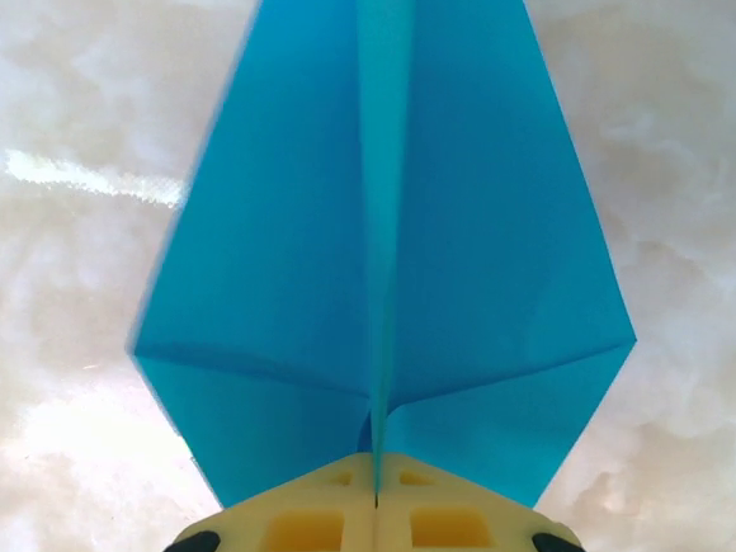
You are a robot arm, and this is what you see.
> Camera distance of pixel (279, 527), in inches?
Looks like 2.7 in.
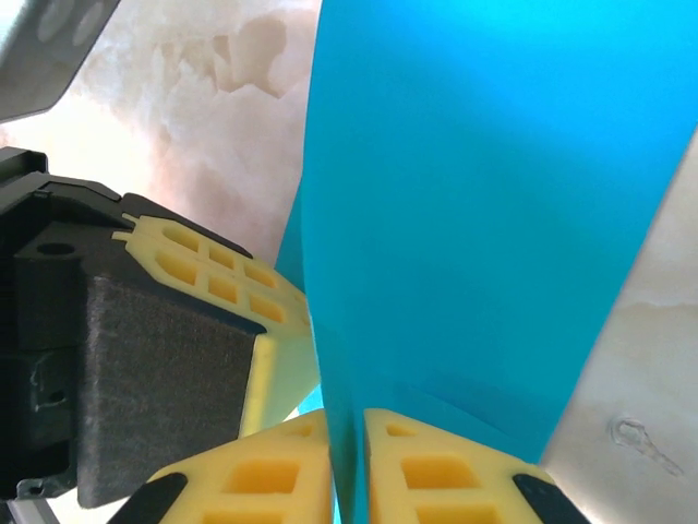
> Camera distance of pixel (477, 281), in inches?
Looks like 4.2 in.
